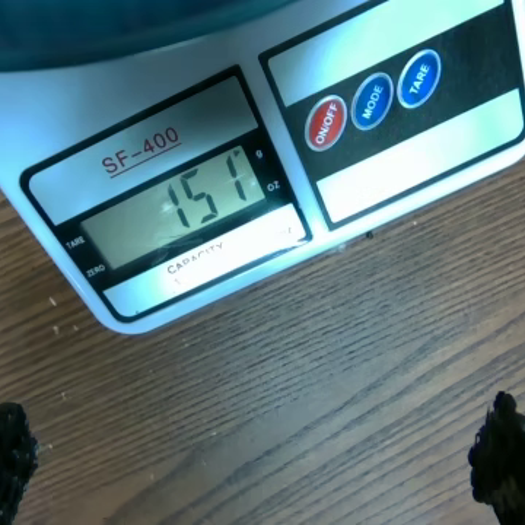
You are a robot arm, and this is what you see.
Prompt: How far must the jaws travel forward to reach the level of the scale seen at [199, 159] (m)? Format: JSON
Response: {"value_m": 0.062}

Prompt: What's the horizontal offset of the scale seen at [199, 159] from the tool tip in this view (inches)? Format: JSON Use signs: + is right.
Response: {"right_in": -0.7}

